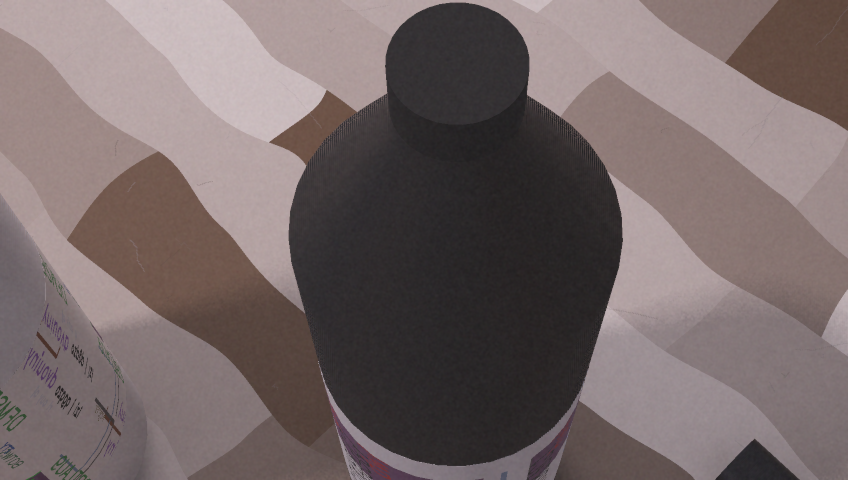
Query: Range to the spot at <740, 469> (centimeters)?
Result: 51.6
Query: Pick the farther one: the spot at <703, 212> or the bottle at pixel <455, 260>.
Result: spot at <703, 212>
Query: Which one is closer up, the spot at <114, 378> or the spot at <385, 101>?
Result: spot at <385, 101>
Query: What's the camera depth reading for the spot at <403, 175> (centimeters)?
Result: 28.4
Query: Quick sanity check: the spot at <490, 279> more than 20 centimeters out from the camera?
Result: Yes
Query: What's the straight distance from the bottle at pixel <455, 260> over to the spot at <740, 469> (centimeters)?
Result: 26.9
